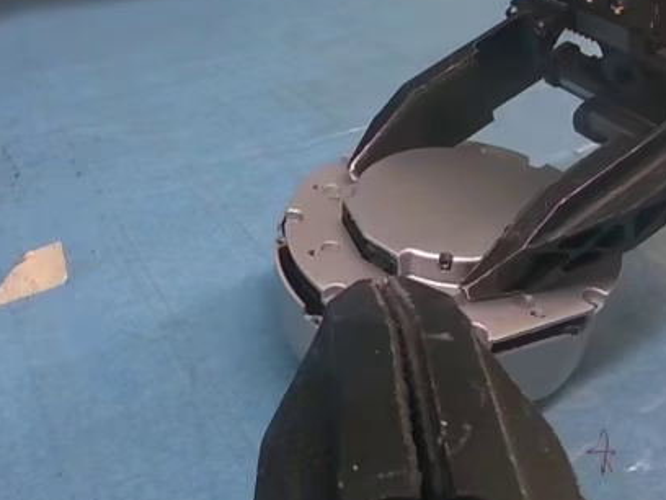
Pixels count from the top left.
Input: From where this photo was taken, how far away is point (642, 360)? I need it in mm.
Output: 195 millimetres
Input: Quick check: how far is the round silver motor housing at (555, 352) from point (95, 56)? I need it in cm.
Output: 32.0 centimetres
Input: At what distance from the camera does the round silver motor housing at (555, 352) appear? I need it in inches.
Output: 6.5 inches
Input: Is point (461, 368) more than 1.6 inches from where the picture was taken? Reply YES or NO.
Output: YES
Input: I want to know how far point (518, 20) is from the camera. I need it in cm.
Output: 19.2 centimetres
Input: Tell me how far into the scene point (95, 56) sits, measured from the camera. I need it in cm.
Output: 37.3 centimetres
